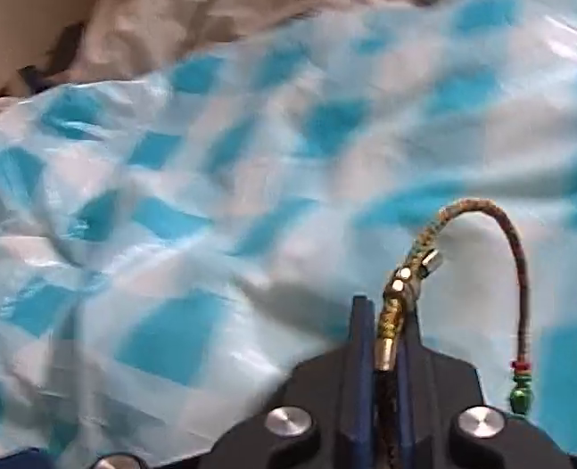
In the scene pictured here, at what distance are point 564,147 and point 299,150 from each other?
0.735 ft

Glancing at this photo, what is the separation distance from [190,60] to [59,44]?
353mm

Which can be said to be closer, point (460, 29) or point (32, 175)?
point (460, 29)

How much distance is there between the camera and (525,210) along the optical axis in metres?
0.249

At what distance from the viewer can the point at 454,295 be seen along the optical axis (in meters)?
0.243

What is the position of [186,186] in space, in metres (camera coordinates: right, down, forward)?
(-0.093, -0.042, 0.495)

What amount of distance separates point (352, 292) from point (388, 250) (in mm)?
28

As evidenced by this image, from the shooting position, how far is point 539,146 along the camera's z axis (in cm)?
26.9

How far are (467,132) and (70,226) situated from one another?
0.369 meters

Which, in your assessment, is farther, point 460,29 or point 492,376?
point 460,29

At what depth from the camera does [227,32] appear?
68.8 cm

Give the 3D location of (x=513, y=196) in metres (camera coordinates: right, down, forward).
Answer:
(0.113, -0.018, 0.260)

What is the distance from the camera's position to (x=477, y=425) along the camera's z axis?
74 mm

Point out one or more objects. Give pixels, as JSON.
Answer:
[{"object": "braided cord bracelet", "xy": [475, 204]}]

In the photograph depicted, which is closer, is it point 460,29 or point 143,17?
point 460,29

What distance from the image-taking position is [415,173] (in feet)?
1.040

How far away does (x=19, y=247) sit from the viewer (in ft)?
1.543

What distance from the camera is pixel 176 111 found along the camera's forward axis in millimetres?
594
